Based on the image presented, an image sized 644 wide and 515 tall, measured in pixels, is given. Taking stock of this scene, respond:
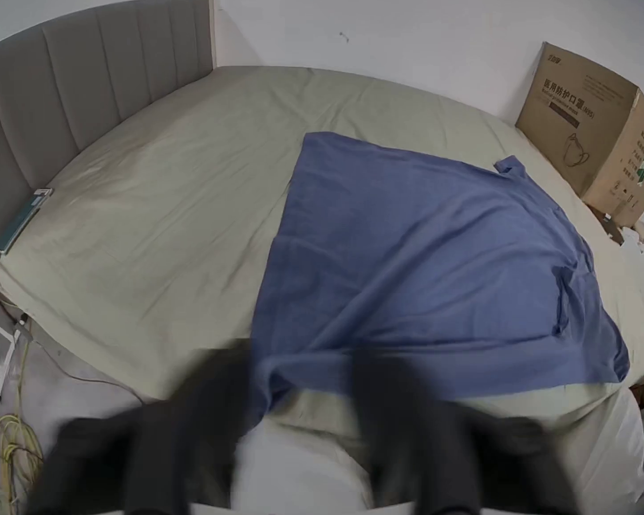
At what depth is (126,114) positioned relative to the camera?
0.483m

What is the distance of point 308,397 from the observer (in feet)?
0.612

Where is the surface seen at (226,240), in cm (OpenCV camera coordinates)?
(-10.9, -1.8, 27.4)

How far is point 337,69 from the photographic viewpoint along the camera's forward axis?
2.942ft

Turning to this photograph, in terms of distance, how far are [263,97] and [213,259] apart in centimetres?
54.6

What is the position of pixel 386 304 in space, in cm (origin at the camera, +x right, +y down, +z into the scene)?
(6.5, 4.8, 24.8)

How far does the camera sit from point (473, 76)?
2.661 feet

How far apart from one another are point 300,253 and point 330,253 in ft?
0.109

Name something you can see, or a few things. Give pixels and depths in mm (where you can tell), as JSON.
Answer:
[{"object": "grey padded headboard", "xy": [59, 104]}, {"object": "shirt", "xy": [402, 263], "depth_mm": 280}]

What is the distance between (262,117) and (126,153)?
1.009 feet

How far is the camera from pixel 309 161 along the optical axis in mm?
393

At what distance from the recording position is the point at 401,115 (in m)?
0.601

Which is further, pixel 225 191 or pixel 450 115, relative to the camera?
pixel 450 115

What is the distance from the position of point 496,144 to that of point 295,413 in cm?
87.0

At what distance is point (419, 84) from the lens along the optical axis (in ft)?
2.953

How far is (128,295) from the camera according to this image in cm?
21.1

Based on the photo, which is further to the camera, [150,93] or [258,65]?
[258,65]

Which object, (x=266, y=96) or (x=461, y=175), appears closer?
(x=461, y=175)
